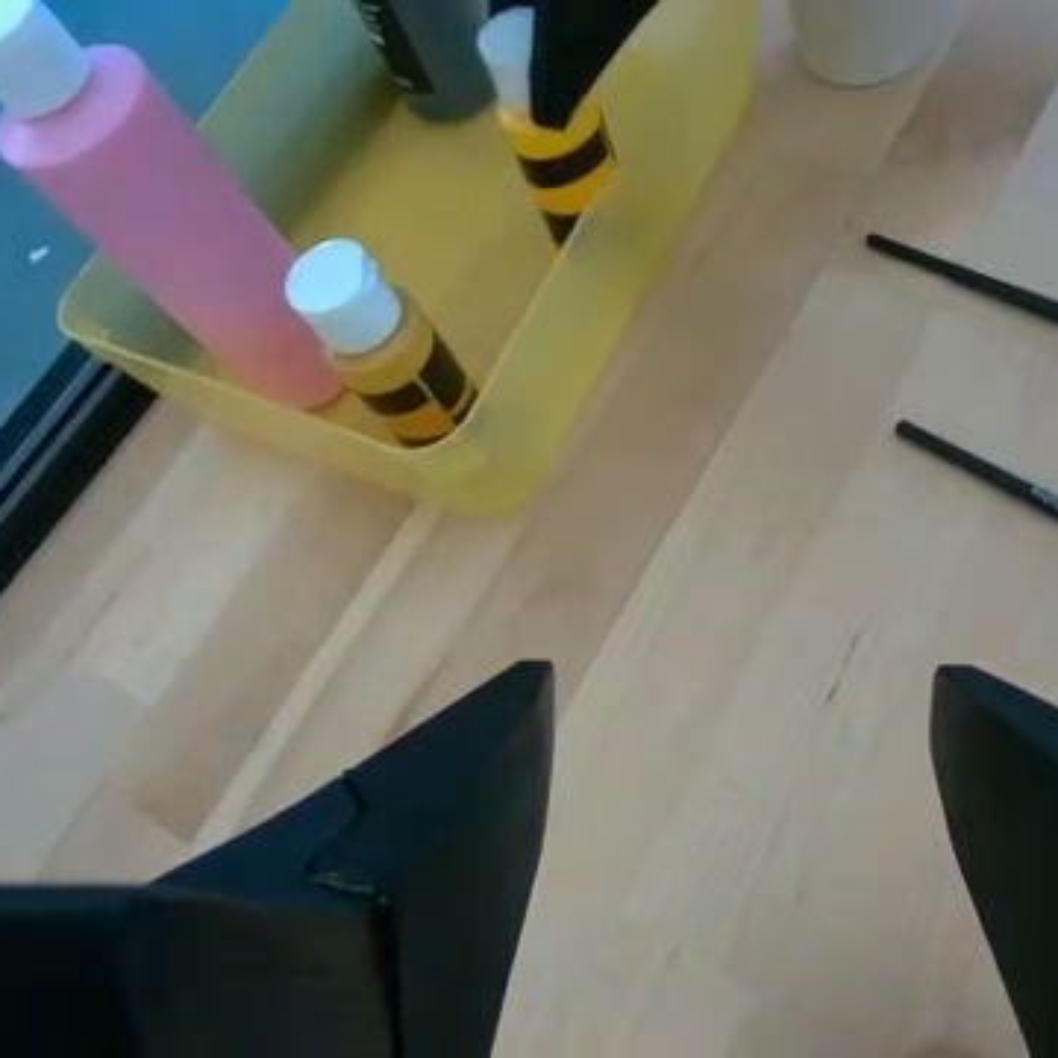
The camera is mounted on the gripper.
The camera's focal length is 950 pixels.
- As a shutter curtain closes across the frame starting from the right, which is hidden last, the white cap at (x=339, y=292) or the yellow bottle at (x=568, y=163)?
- The white cap.
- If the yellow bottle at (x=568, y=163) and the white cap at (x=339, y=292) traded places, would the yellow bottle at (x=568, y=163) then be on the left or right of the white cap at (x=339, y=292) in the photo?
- Left.
